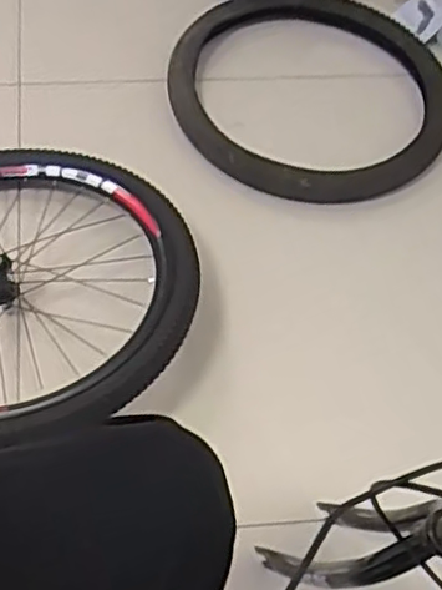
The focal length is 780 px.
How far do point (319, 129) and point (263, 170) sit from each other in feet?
0.395

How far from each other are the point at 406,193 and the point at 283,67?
0.317m

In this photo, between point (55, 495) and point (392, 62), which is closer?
point (55, 495)

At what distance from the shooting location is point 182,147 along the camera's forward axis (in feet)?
4.185

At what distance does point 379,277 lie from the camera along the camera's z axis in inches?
44.51

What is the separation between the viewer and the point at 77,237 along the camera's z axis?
111.2 cm

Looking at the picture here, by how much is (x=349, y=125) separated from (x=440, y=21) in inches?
11.19

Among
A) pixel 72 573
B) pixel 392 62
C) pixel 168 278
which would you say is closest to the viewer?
pixel 72 573

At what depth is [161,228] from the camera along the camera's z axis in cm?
107.0

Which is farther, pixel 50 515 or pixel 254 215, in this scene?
pixel 254 215

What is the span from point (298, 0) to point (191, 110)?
0.982ft

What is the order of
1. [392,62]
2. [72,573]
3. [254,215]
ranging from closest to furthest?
[72,573]
[254,215]
[392,62]

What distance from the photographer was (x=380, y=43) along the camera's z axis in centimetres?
138.9

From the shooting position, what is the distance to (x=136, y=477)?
1.562 feet

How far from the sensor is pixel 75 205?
45.68 inches

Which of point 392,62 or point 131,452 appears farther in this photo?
point 392,62

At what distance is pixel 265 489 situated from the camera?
0.981m

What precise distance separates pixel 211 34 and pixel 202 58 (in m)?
0.045

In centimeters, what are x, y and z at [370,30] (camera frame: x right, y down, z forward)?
(25.8, -45.8, 139.8)

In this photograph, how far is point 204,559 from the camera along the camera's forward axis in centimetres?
47.9

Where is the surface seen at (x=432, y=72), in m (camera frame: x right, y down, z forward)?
(0.362, -0.380, 1.388)

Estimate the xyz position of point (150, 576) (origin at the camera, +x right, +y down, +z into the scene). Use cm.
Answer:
(-4.4, 17.3, 47.3)

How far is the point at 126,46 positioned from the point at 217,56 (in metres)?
0.788
